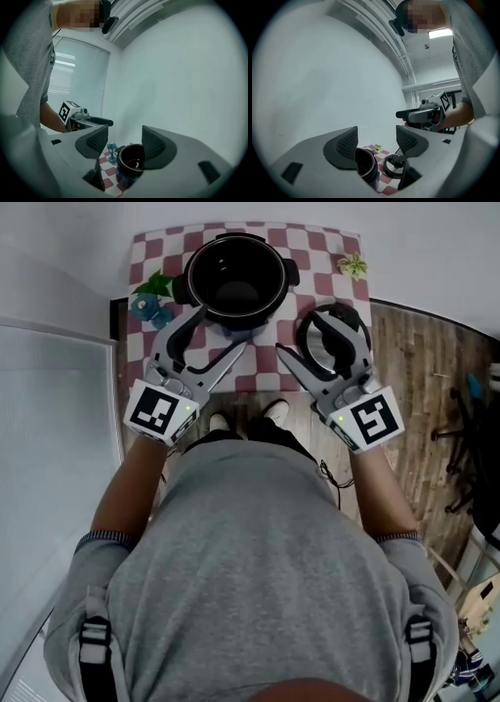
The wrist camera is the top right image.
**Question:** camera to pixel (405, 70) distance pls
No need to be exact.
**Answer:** Around 192 centimetres.

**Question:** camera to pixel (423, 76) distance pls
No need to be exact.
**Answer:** Around 175 centimetres.

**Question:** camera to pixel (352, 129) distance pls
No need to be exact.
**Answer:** Around 8 centimetres.

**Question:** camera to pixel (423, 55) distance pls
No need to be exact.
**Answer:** Around 164 centimetres.

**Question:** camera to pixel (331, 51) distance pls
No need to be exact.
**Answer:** Around 42 centimetres.

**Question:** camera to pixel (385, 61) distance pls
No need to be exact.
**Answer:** Around 132 centimetres.

